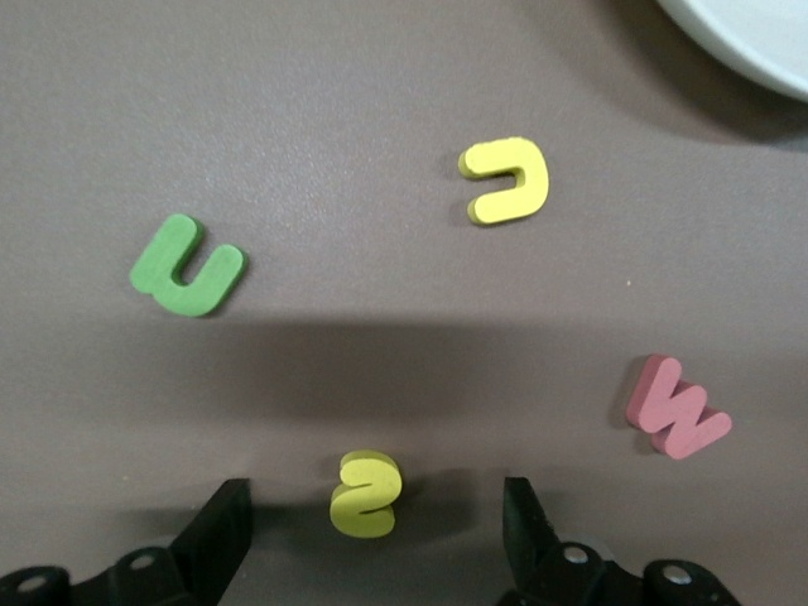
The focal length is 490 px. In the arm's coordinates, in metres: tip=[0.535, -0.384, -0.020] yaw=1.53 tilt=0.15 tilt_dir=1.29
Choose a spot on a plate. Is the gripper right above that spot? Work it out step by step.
Plate: pixel (759, 37)
Going straight down, the gripper lands at: (377, 493)
Offset right in the picture ≈ 0.120 m
Offset up in the picture ≈ 0.144 m
Picture right, in the arm's axes = (cos(yaw), sin(yaw)) = (cos(1.53), sin(1.53)) = (0.041, 0.999)
Picture up, in the arm's axes = (-sin(yaw), cos(yaw)) = (-0.999, 0.041)
Move = offset right · picture right + offset up · picture up = 0.120 · (0.041, 0.999) + 0.144 · (-0.999, 0.041) = (-0.139, 0.126) m
Target = tip + move = (0.535, -0.384) + (-0.139, 0.126) = (0.396, -0.258) m
Distance to move = √((-0.139)² + 0.126²) = 0.188 m
Lined up (within 0.02 m)? 0.188 ≥ 0.02, so no
